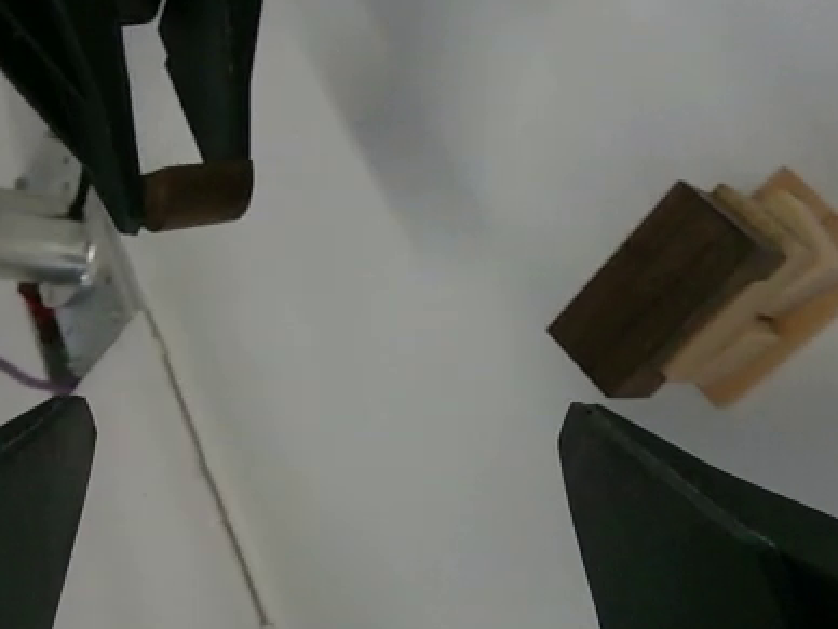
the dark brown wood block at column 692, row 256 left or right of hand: right
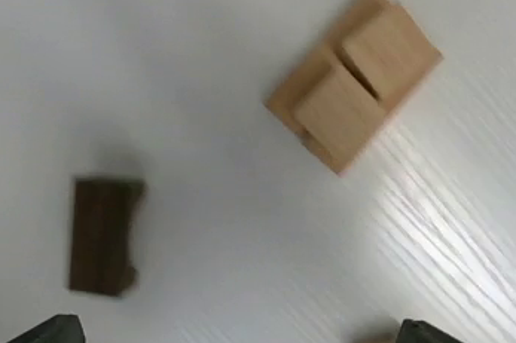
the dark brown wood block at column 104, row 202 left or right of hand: left
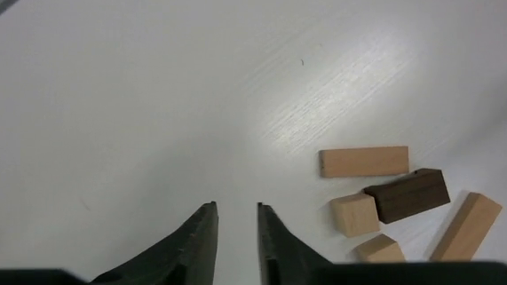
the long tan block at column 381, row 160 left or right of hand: right
